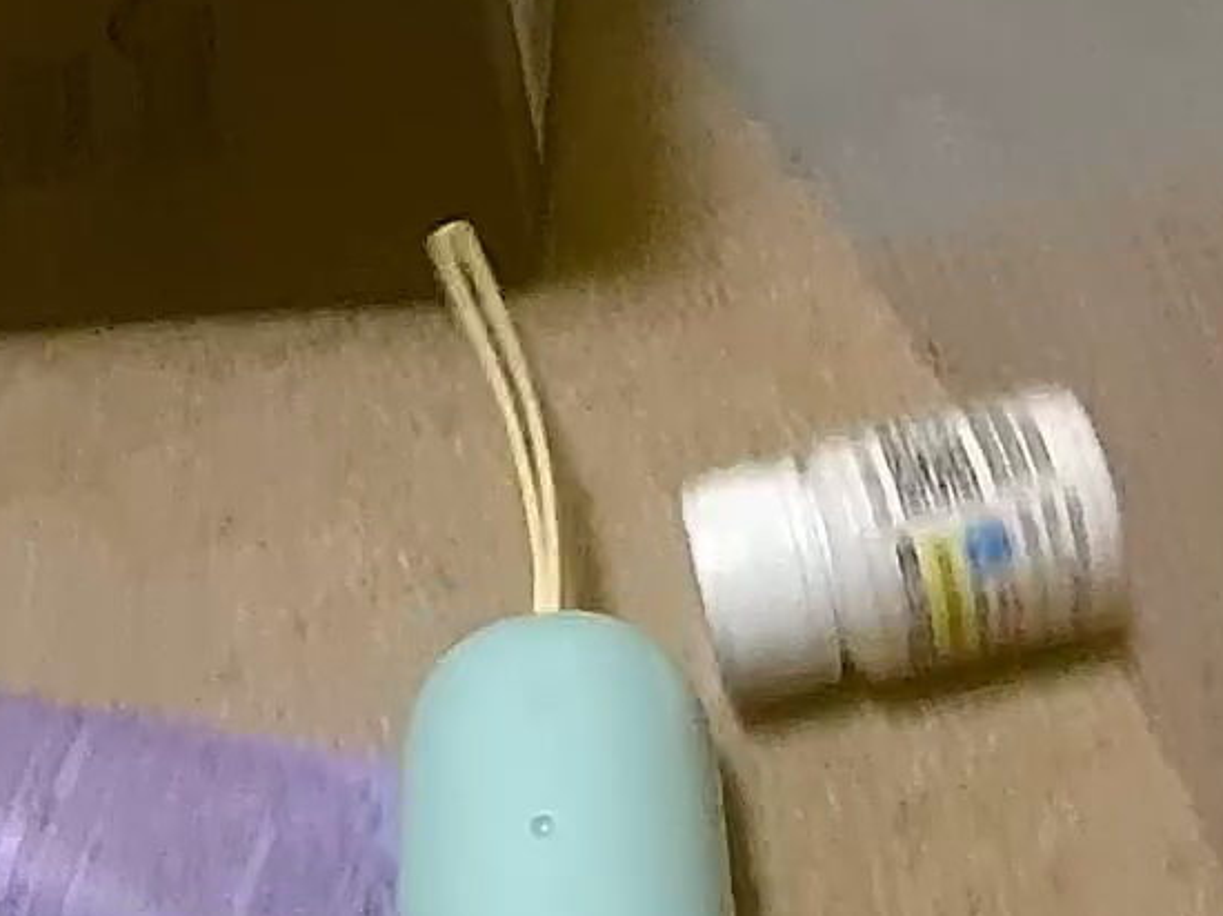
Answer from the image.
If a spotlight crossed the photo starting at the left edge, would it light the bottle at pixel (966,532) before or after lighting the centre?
After.
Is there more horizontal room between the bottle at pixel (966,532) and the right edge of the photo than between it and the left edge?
No.
